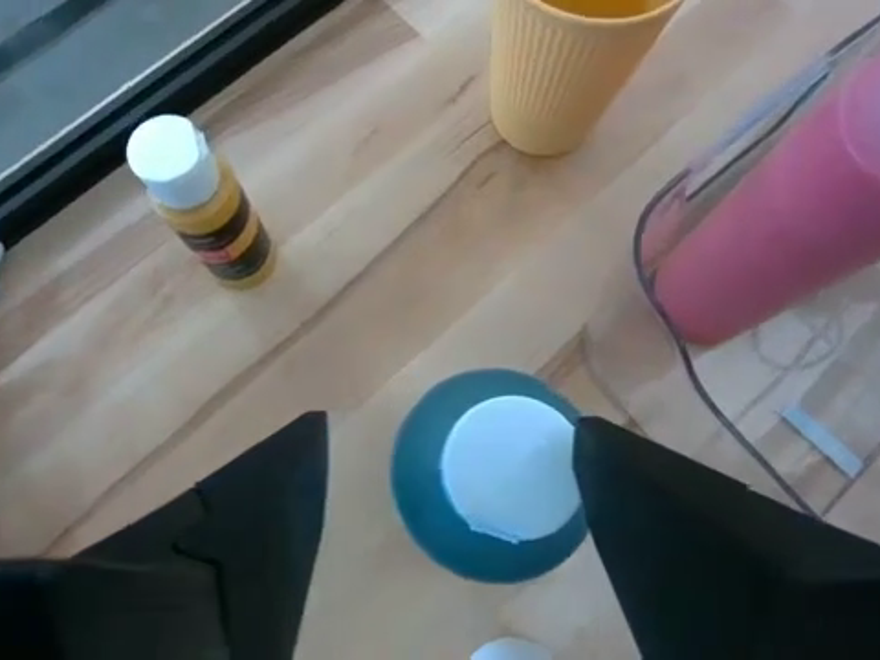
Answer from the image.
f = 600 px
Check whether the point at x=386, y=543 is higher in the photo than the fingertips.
no
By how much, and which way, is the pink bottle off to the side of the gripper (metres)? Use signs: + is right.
+0.114
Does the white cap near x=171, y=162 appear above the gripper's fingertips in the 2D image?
yes
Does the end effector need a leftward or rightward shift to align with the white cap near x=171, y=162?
left
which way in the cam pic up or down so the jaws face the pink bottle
up
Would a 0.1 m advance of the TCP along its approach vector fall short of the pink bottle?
no
